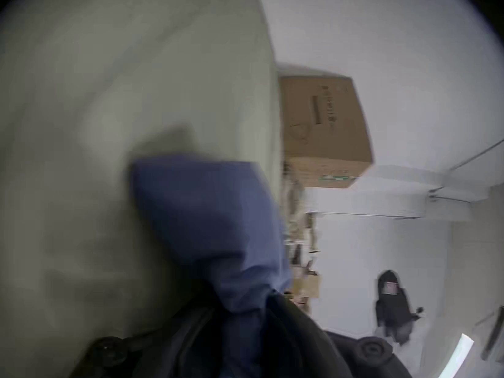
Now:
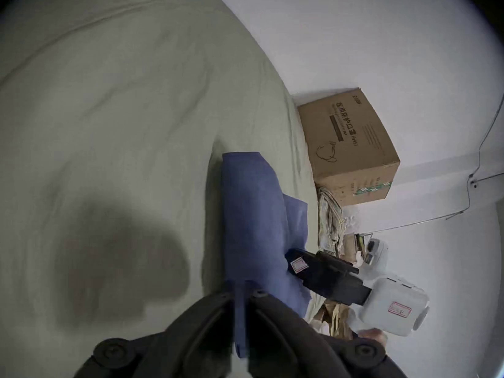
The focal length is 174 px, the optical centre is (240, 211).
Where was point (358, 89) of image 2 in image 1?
[350, 79]
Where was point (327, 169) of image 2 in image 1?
[296, 149]
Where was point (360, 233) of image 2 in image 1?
[313, 212]
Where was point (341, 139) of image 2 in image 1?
[319, 123]
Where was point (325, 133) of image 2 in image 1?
[303, 112]
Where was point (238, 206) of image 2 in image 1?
[190, 238]
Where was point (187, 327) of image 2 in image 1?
on the gripper
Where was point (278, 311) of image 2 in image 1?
on the gripper
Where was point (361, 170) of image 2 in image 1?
[332, 159]
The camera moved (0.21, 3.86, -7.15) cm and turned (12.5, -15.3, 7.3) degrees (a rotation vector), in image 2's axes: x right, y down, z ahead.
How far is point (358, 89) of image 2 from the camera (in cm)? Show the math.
In image 1: (350, 79)
Lens distortion: too large to triangulate
Depth ≈ 79.5 cm
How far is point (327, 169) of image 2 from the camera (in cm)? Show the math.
In image 1: (296, 149)
Lens distortion: too large to triangulate
Depth ≈ 82.8 cm
